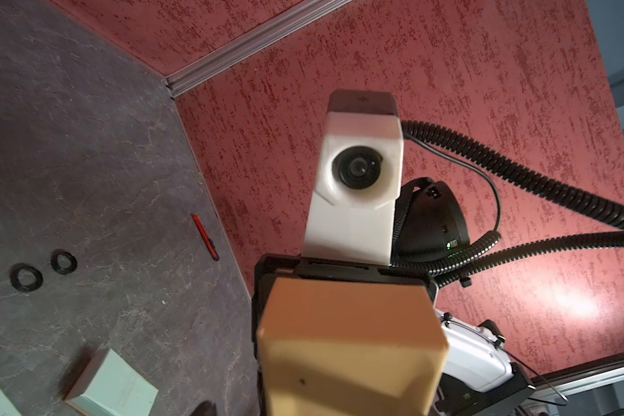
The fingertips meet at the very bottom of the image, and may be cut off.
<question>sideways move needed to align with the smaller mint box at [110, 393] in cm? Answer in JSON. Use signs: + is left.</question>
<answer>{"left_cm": 20.1}</answer>
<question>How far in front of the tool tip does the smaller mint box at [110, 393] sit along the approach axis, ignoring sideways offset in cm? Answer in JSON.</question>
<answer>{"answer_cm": 14.1}</answer>
